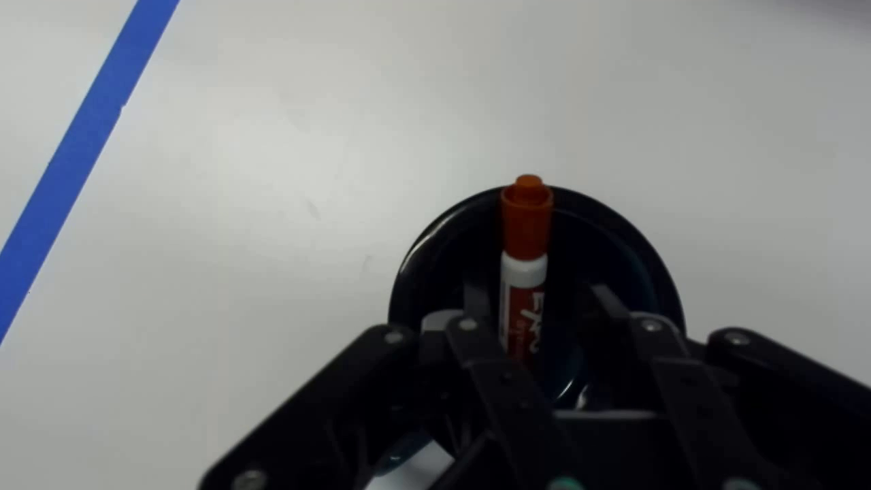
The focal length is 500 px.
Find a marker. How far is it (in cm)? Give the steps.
Position in the image: (527, 196)
Opposite edges: (501, 267), (546, 268)
Size in pixels = √((546 − 501)² + (268 − 267)²) = 45 px
Actual size ≈ 1.7 cm
Depth = focal length × actual size ÷ size in pixels = 500 × 1.7 ÷ 45 = 18.9 cm
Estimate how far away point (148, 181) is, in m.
0.282
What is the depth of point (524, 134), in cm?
29.3
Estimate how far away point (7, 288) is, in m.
0.267
